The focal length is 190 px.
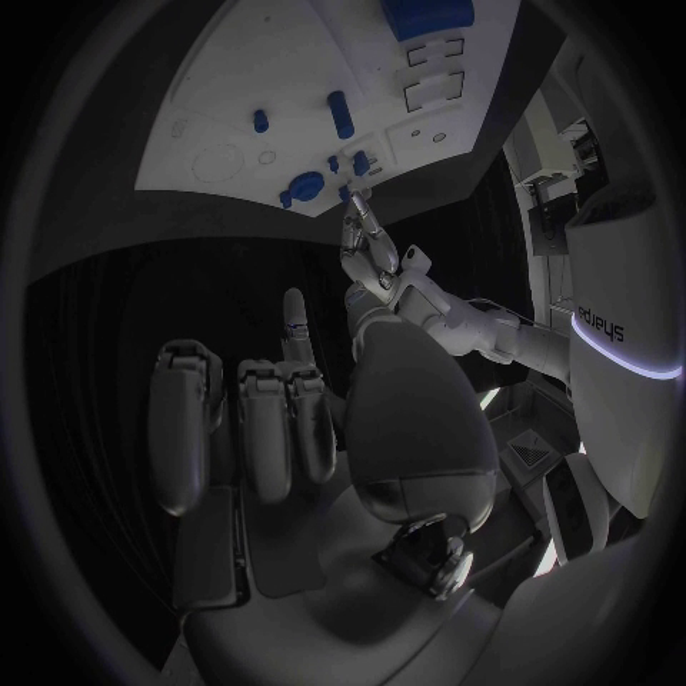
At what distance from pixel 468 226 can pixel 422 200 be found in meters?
0.800

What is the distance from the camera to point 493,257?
990 millimetres

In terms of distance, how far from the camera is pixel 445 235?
1.030m

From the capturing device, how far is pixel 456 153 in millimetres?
261

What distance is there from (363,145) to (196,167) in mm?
219

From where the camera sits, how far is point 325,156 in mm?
231

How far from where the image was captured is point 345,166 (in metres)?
0.271

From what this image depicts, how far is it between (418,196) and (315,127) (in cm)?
44.3

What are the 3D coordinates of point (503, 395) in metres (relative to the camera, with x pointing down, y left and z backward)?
(0.570, -2.209, -1.972)

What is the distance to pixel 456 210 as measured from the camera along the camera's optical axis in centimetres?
101.7

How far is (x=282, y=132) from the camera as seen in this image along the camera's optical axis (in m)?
0.160

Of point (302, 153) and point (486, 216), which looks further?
point (486, 216)

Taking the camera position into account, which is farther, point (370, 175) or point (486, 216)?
point (486, 216)

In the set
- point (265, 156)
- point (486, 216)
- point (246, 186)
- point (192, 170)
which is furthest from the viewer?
point (486, 216)

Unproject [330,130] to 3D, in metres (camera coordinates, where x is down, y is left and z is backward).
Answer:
(-0.209, 0.009, -0.182)

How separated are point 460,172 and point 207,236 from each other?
593 mm

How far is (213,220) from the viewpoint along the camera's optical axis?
0.901 ft

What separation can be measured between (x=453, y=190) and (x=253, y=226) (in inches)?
23.12

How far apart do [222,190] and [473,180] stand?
61.7cm

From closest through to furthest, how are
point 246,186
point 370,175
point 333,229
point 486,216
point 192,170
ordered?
point 192,170, point 246,186, point 370,175, point 333,229, point 486,216

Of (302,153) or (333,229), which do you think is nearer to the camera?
(302,153)

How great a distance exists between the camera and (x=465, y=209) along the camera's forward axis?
0.999 m

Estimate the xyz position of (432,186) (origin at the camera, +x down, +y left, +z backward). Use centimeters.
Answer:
(-34.2, -25.8, -42.5)
